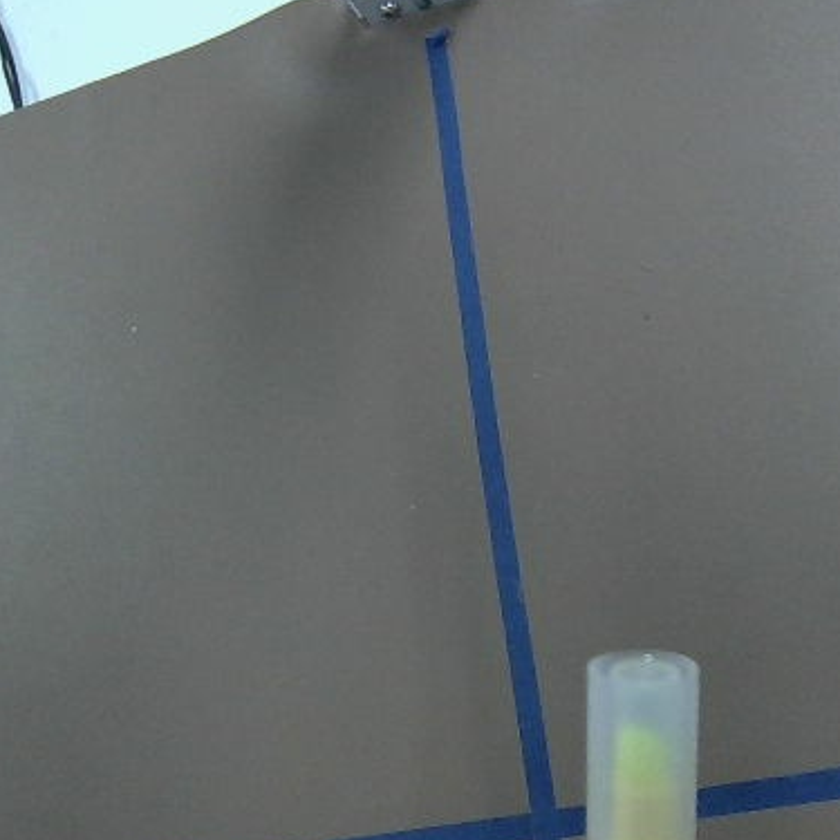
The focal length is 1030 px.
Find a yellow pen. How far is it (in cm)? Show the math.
Location: (644, 695)
Opposite edges: (587, 813), (695, 813)
Apparent size = 695 - 587 = 108 px
Actual size ~ 1.6 cm
Distance from the camera = focal length * actual size / apparent size = 1030 * 1.6 / 108 = 15.3 cm
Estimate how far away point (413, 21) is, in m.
0.498
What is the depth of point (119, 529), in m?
0.470
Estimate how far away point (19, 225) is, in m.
0.543
